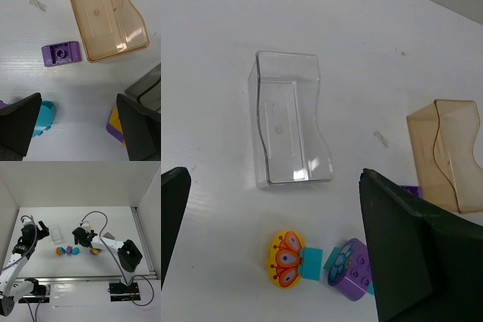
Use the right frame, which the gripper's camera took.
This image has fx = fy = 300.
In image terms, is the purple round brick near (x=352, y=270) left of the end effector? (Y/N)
N
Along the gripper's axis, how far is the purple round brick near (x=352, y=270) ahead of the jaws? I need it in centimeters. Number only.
1.7
